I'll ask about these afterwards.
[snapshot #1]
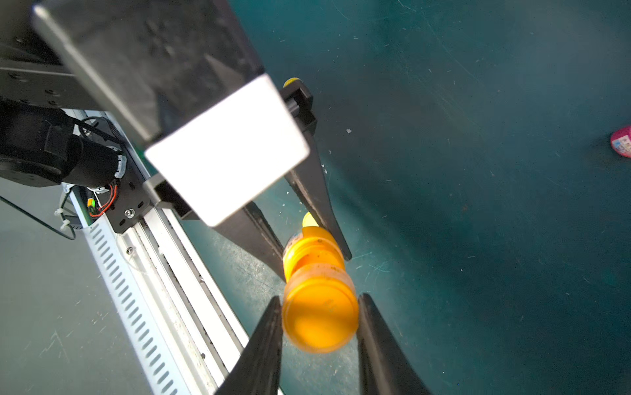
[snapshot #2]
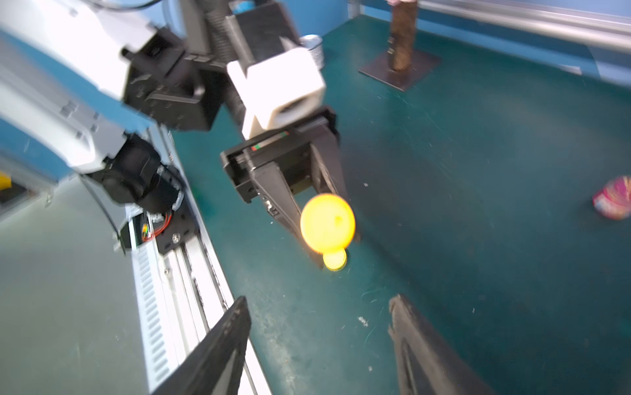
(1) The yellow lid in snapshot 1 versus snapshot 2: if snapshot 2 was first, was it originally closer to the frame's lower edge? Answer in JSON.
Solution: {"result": "no"}
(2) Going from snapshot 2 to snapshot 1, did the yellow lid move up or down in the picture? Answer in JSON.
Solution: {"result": "down"}
